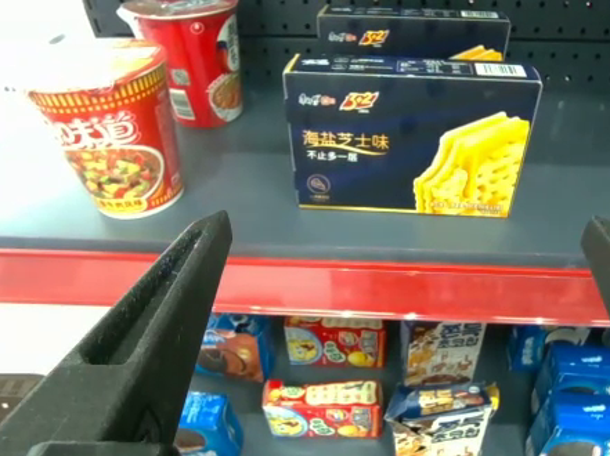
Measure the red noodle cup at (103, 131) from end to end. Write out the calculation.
True span ≈ 11.8 cm
Opposite edges: (91, 42), (116, 217)
Apparent span = √((116 - 91)² + (217 - 42)²) = 177 px
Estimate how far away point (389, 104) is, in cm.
26.4
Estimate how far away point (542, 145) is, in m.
0.383
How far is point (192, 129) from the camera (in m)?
0.412
